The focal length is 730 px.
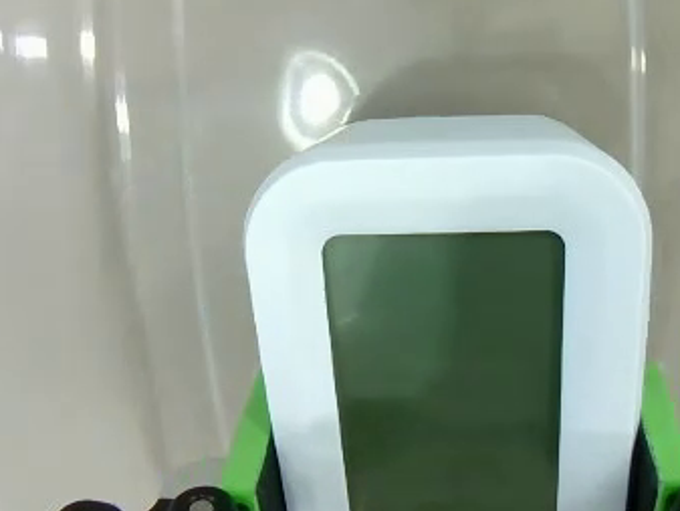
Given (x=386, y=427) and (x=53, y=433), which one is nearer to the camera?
(x=386, y=427)

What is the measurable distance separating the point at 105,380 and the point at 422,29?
0.14 meters

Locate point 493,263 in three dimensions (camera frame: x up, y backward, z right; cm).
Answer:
(-0.1, -10.7, 2.2)

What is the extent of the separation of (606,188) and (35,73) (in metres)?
0.16

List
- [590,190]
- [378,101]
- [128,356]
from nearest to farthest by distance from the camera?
[590,190], [378,101], [128,356]

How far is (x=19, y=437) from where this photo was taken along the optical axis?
23.8cm

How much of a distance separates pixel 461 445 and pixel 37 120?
149mm

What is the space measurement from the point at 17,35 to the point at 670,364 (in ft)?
0.67

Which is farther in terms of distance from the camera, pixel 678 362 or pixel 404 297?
pixel 678 362

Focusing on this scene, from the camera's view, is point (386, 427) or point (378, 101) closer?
point (386, 427)

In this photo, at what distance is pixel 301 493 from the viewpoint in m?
0.12

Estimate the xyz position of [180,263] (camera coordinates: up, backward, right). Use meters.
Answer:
(-0.003, -0.203, -0.045)

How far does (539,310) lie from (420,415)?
0.085ft

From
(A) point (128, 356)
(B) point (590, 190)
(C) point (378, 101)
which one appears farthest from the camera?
(A) point (128, 356)

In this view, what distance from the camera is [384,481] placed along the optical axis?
0.12 m

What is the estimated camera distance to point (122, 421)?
0.23 metres

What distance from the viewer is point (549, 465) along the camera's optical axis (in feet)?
0.38

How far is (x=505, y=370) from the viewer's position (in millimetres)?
112

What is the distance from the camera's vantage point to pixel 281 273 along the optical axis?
11.3 cm

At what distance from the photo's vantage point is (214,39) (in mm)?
181

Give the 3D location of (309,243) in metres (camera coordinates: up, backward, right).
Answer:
(0.002, -0.111, -0.005)

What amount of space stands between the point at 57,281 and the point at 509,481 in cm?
15.1

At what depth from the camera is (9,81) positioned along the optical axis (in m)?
0.19
